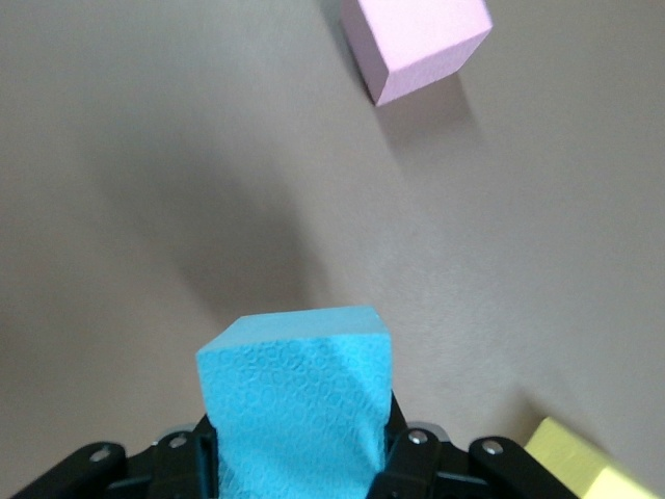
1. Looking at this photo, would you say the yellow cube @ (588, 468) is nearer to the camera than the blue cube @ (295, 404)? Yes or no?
no
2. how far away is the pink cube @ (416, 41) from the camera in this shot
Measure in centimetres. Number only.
20.5
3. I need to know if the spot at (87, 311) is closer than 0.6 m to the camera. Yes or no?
yes
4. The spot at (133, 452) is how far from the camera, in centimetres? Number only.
26.8
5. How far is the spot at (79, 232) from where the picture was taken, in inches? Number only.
10.3
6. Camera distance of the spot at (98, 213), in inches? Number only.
10.3
